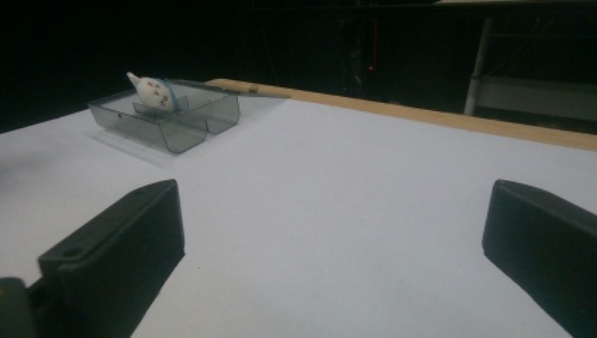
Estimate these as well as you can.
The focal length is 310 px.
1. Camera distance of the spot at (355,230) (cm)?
24.0
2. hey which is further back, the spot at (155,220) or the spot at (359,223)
spot at (359,223)
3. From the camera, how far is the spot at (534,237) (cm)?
6.7
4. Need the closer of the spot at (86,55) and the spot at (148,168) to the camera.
spot at (148,168)
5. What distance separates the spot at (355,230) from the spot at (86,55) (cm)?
83.8
